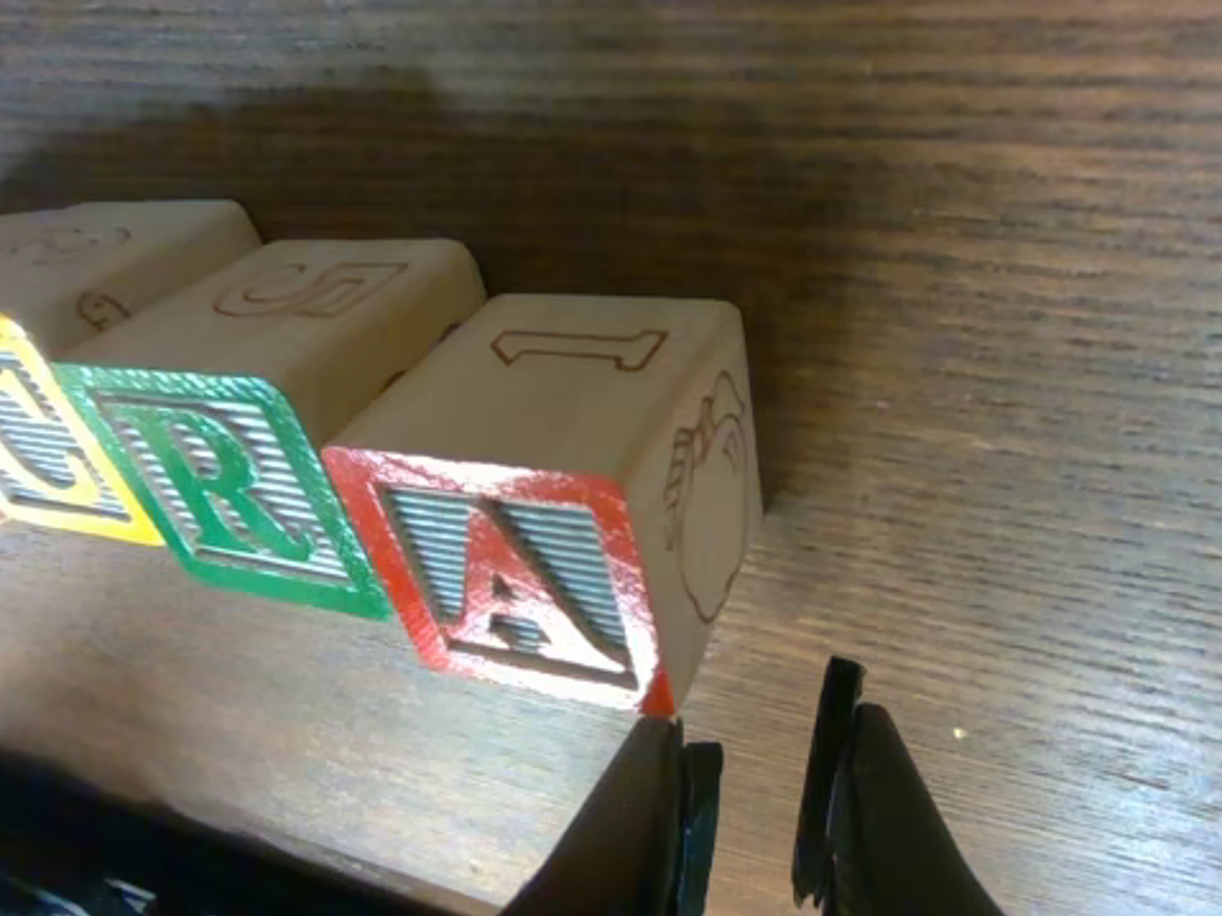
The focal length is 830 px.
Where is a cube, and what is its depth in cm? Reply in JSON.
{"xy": [547, 473], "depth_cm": 6.6}
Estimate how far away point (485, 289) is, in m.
0.095
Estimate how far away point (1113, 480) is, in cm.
8.3
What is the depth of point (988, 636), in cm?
10.1
